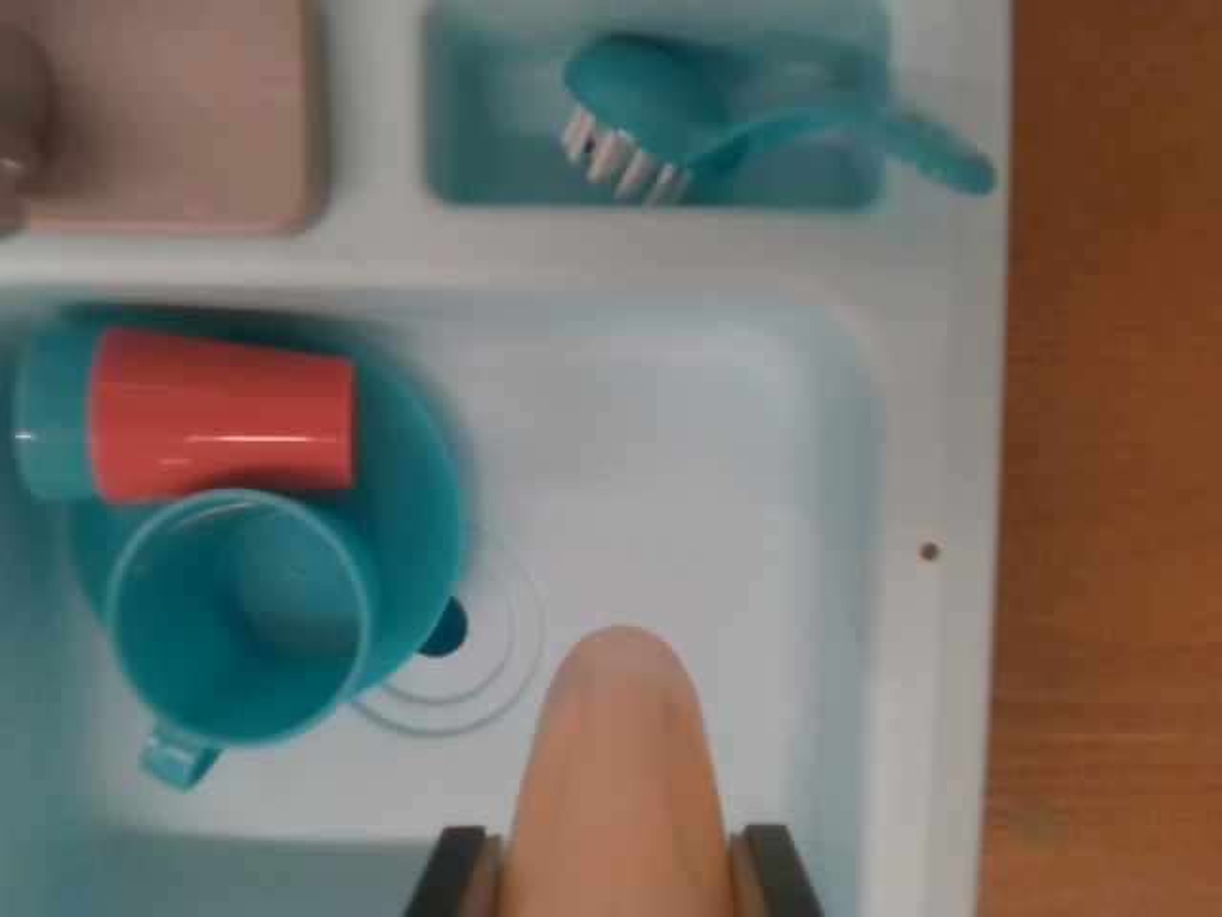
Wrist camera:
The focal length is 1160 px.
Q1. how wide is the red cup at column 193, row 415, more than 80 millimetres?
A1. no

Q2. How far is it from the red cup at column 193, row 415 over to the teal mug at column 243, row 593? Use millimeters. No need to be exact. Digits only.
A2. 60

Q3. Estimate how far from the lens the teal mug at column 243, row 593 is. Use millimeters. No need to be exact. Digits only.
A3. 300

